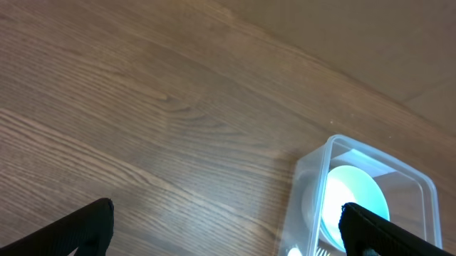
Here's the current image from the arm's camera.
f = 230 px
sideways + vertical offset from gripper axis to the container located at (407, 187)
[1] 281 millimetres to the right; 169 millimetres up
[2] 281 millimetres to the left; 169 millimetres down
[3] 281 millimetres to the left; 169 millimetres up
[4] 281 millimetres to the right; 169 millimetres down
4
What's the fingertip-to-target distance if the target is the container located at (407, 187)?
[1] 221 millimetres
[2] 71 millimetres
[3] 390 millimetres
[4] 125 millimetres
3
